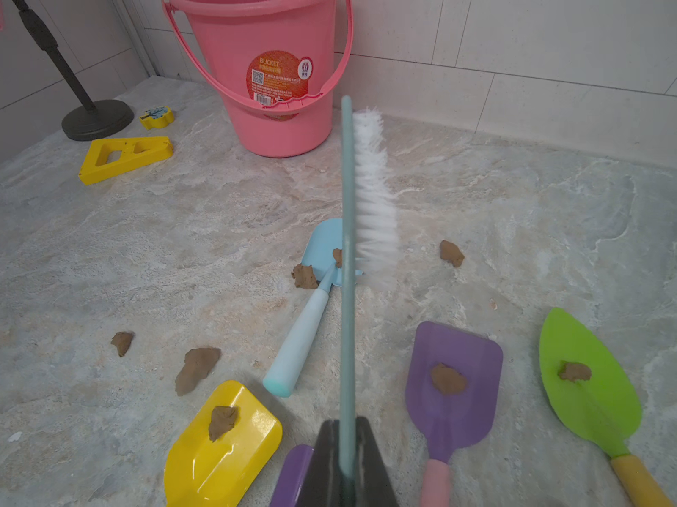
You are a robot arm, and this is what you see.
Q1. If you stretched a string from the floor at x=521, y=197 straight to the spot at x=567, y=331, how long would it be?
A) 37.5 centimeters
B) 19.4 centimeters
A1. B

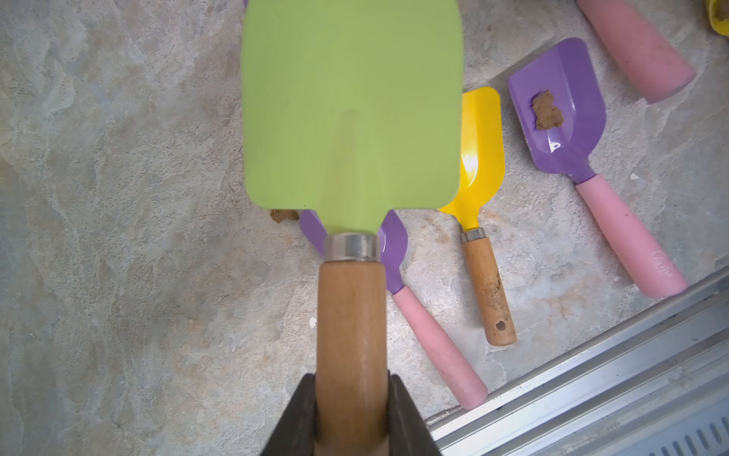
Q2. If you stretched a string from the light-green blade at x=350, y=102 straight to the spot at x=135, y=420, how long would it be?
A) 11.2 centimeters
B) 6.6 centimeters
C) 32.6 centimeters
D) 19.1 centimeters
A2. C

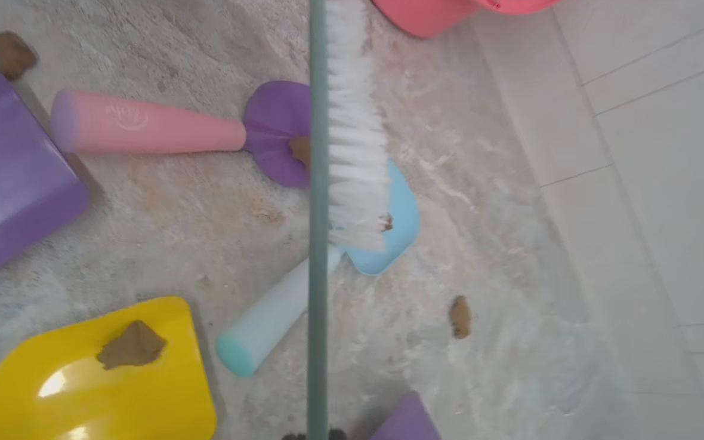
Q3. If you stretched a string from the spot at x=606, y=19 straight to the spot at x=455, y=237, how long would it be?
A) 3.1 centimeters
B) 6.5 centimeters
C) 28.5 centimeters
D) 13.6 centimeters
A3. C

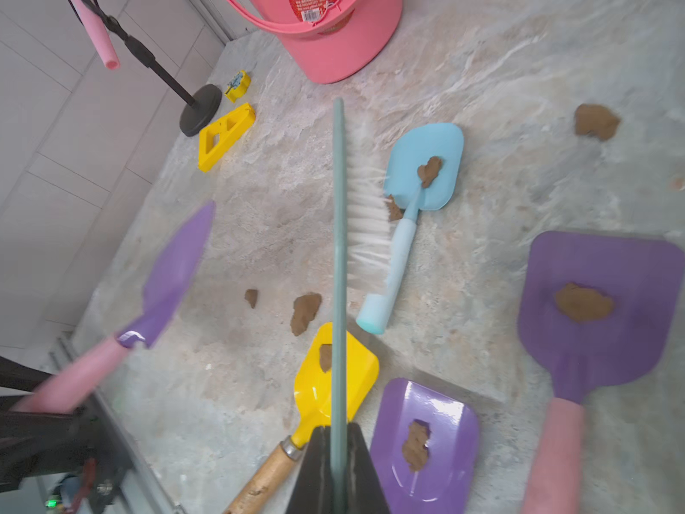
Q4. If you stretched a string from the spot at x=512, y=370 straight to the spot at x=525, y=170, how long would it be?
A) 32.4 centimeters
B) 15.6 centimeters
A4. B

